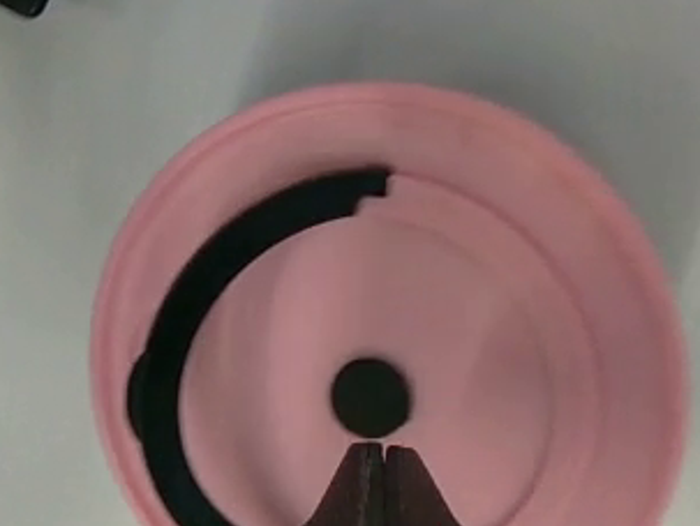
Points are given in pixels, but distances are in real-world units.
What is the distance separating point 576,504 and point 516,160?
0.220ft

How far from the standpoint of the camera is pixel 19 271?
283 mm

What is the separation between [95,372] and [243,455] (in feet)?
0.120

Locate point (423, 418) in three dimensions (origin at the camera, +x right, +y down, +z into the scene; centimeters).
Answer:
(1.5, 3.1, 17.7)

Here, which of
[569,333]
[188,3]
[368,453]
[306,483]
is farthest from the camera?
[188,3]

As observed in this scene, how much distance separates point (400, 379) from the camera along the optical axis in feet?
0.581

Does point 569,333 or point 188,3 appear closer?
point 569,333

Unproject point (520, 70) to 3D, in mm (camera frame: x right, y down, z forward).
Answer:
(43, -48, 232)

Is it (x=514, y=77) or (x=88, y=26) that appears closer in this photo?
(x=514, y=77)

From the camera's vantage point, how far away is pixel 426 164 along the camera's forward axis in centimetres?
16.9

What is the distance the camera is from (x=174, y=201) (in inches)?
7.25

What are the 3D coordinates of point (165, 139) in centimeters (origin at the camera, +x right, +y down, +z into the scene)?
(-5.2, -3.4, 26.2)

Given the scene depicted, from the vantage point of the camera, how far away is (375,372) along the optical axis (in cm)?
17.8

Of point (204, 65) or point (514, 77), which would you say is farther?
point (204, 65)

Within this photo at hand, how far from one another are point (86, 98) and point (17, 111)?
2.3 cm

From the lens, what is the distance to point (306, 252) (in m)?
0.179

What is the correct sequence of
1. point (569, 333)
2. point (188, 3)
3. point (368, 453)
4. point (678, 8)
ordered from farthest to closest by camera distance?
point (188, 3)
point (678, 8)
point (569, 333)
point (368, 453)

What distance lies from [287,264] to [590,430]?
0.067 meters

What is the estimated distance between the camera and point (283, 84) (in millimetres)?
250

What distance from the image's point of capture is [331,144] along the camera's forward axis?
0.568 ft

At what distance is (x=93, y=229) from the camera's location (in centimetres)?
27.3

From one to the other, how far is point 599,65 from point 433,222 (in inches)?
3.32
